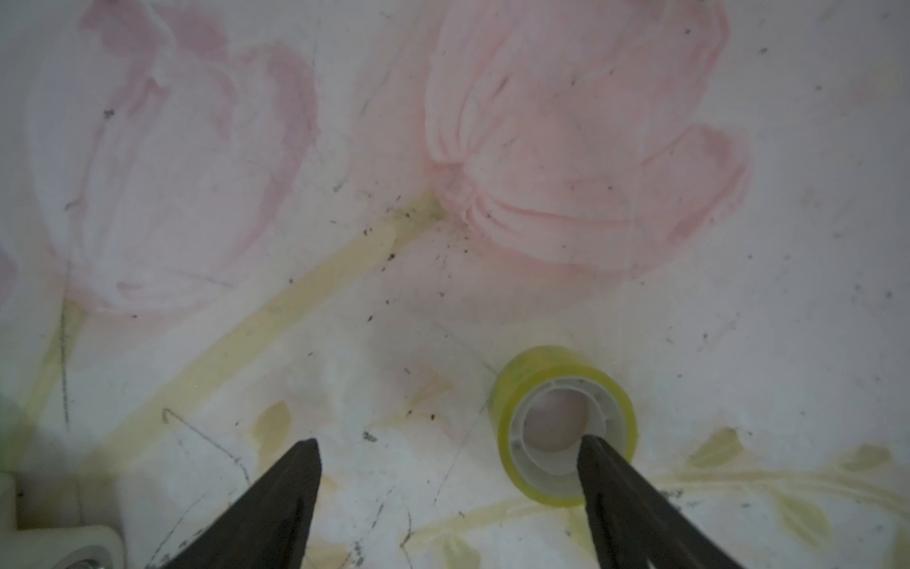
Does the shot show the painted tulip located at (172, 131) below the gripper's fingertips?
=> no
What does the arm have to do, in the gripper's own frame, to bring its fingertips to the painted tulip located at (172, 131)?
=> 3.5 inches left, 3.2 inches up and 1.9 inches forward
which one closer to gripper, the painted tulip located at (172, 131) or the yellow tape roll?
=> the yellow tape roll
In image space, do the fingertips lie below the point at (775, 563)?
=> no
